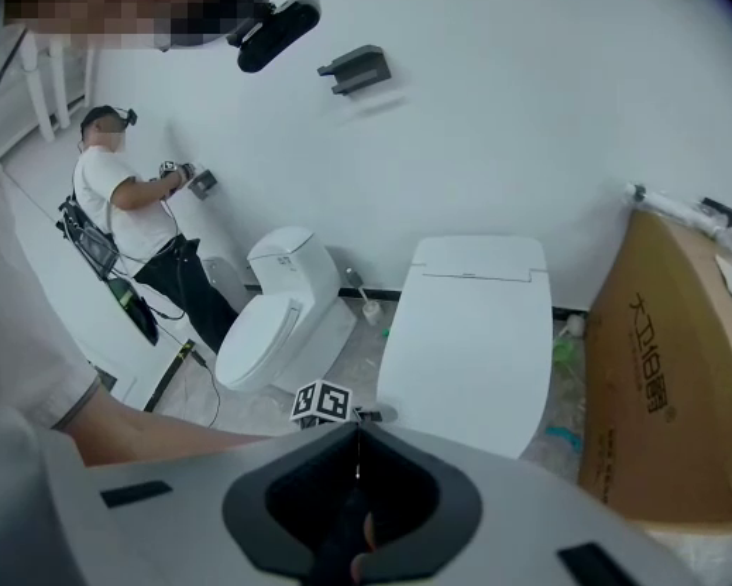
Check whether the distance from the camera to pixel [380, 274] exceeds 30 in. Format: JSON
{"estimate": true}

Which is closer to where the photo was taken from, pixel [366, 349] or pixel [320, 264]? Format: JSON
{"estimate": "pixel [320, 264]"}

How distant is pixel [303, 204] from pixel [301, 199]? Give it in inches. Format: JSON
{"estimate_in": 1.0}

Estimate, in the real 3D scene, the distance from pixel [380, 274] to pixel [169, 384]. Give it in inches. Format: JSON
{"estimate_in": 94.4}

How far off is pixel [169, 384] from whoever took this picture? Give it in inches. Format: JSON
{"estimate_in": 62.8}

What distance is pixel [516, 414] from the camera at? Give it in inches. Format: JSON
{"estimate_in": 12.4}

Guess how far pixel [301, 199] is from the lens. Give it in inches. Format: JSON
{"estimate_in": 38.4}

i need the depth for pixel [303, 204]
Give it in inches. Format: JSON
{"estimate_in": 38.9}

